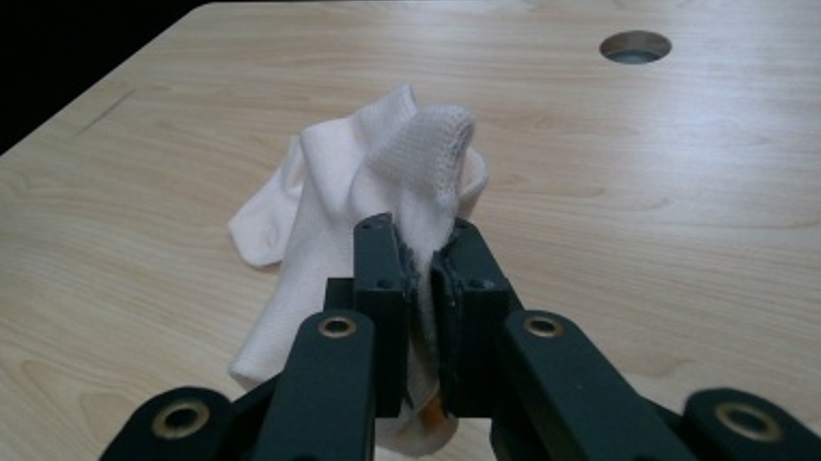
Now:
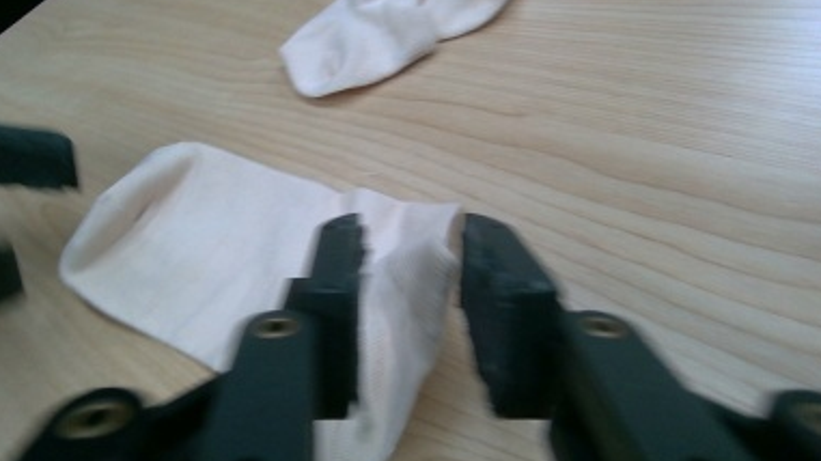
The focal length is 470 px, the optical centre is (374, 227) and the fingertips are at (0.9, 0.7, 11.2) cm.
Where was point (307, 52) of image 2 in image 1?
[249, 226]
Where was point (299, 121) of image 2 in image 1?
[247, 285]
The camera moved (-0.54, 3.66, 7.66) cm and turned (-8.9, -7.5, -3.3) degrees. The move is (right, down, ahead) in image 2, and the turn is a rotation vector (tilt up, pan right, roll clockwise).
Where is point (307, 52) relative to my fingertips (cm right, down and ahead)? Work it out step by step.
Match in image 1: (249, 226)
Lens distortion: small
Without the rotation = (249, 226) rotated by (8.9, 7.5, 3.3) degrees = (314, 148)
Parallax in y = 148 - 52 = 96 px
Pixels from centre = 148 - 227 = -79 px
Depth = (focal length × move down - pixels from centre × move ahead) / parallax = (470 × 3.66 - (-79) × 7.66) / 96 = (1720.2 - (-605.14)) / 96 = 2325.34 / 96 = 24.2 cm
Right of the camera = (x - centre x) × depth / focal length = (307 - 374) × 24.2 / 470 = -3.4 cm
Down from the camera = (y - centre y) × depth / focal length = (52 - 227) × 24.2 / 470 = -9.0 cm
From the fingertips = (right, down, depth) - fingertips = (-3.4, -9.0, 24.2) - (0.9, 0.7, 11.2) = (-4.3, -9.7, 13.0) cm
Would the fingertips close on that exact spot? no
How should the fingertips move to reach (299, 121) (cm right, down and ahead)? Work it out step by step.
Match in image 1: (247, 285)
Lens distortion: small
Without the rotation = (247, 285) rotated by (8.9, 7.5, 3.3) degrees = (311, 206)
Parallax in y = 206 - 121 = 85 px
Pixels from centre = 206 - 227 = -21 px
Depth = (focal length × move down - pixels from centre × move ahead) / parallax = (470 × 3.66 - (-21) × 7.66) / 85 = (1720.2 - (-160.86)) / 85 = 1881.06 / 85 = 22.1 cm
Right of the camera = (x - centre x) × depth / focal length = (299 - 374) × 22.1 / 470 = -3.5 cm
Down from the camera = (y - centre y) × depth / focal length = (121 - 227) × 22.1 / 470 = -5.0 cm
From the fingertips = (right, down, depth) - fingertips = (-3.5, -5.0, 22.1) - (0.9, 0.7, 11.2) = (-4.4, -5.7, 10.9) cm
Would the fingertips close on that exact spot? no
